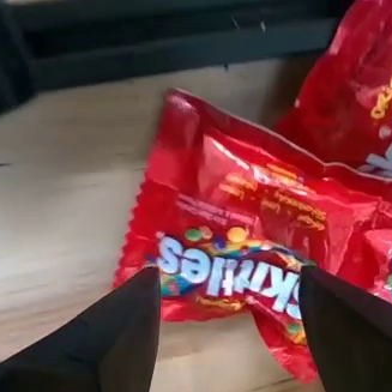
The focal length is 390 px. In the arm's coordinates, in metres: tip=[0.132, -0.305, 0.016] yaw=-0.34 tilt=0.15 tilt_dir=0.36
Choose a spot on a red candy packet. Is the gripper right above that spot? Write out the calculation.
Red candy packet: pixel (246, 259)
Where the gripper would land: (230, 268)
Offset right in the image: about 0.006 m
Offset up in the image: about 0.002 m
Image right, in the arm's axes = (cos(yaw), sin(yaw)) = (cos(-0.34), sin(-0.34)) = (0.943, -0.333)
Image up, in the arm's axes = (-sin(yaw), cos(yaw)) = (0.333, 0.943)
Move = offset right * image right + offset up * image up = 0.006 * (0.943, -0.333) + 0.002 * (0.333, 0.943) = (0.006, 0.000) m
New position = tip + move = (0.132, -0.305) + (0.006, 0.000) = (0.138, -0.305) m
Length of the move = sqrt(0.006^2 + 0.000^2) = 0.006 m
Lined up (within 0.02 m)? 0.006 < 0.02, so yes
